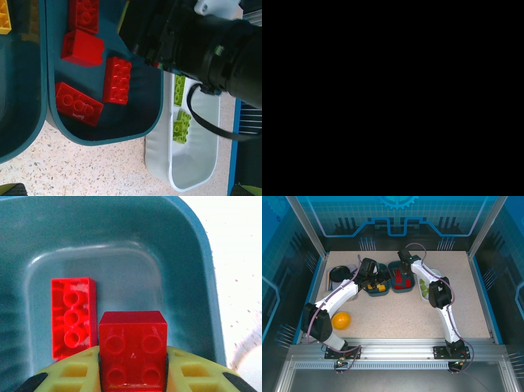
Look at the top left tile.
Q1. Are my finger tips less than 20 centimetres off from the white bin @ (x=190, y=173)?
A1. no

